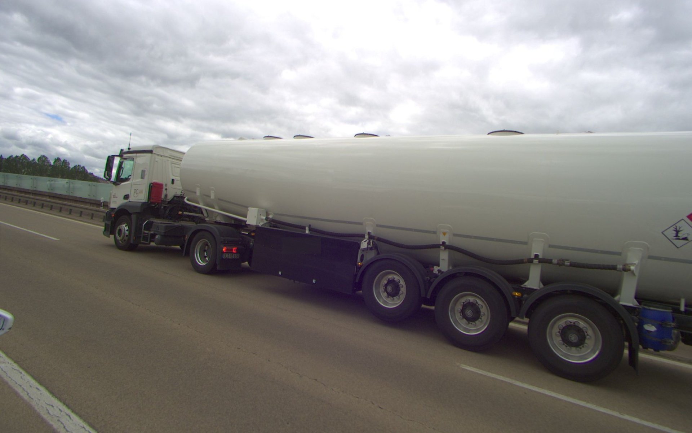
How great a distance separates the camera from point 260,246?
8369mm

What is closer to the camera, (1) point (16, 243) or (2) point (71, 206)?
(1) point (16, 243)

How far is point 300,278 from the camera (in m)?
6.75

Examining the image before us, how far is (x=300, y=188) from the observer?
281 inches

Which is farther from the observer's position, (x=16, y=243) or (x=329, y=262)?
(x=16, y=243)

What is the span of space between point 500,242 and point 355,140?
3.34 m

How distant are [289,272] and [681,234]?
5.83 metres

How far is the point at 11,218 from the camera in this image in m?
15.7

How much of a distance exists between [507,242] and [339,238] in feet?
10.0

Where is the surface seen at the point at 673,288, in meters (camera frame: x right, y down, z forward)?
(4.16, 0.77, 4.54)

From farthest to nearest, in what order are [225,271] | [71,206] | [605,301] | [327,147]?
[71,206] → [225,271] → [327,147] → [605,301]

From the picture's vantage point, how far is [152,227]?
32.0 feet

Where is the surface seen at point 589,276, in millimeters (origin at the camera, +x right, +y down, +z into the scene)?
(3366, 669, 4947)

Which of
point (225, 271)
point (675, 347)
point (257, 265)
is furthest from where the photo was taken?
point (257, 265)

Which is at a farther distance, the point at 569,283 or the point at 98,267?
the point at 98,267

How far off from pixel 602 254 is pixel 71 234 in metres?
15.5

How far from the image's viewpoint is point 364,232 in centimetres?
648

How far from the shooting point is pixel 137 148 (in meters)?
10.4

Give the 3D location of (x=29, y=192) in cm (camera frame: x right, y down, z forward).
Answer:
(-2354, -240, 2635)

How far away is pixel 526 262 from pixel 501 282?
1.10m

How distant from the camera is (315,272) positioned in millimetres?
6642

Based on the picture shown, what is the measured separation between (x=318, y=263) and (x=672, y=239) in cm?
504

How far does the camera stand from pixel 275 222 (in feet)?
24.0
